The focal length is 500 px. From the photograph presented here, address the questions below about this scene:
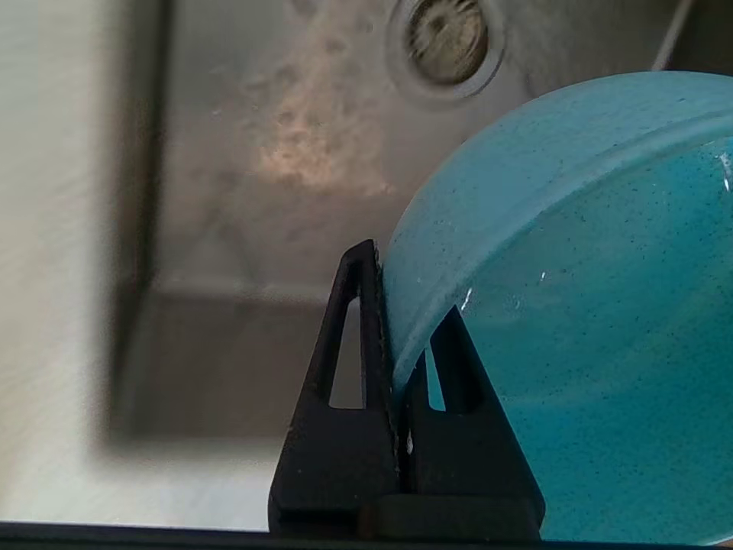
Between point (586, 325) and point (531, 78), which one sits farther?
point (531, 78)

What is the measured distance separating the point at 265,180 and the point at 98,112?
0.252 m

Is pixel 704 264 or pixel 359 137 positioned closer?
pixel 704 264

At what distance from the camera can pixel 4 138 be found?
0.650 ft

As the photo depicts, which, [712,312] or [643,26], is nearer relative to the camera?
[712,312]

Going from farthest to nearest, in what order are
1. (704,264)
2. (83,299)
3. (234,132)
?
(234,132)
(83,299)
(704,264)

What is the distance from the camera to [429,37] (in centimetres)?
45.7

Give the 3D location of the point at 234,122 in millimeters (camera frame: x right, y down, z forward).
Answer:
(-116, -134, 429)

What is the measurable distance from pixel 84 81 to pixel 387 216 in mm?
341

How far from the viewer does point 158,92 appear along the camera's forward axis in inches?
15.58

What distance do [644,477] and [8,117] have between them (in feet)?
0.903

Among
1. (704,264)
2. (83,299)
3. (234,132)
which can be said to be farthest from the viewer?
(234,132)

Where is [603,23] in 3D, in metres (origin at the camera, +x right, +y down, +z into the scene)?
(0.232, -0.247, 0.503)

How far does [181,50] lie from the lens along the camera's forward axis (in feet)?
1.297

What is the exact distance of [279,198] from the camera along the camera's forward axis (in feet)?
1.532

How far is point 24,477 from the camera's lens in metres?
0.260

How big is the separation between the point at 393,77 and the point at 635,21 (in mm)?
259

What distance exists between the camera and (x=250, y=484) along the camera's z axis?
1.029 feet

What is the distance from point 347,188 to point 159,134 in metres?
0.177

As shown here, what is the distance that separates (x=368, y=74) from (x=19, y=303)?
1.121 ft

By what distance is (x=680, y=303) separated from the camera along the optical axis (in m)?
0.175

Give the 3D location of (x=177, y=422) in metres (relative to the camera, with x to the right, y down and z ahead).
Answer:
(-0.116, 0.091, 0.297)

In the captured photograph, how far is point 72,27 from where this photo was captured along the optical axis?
0.190 meters
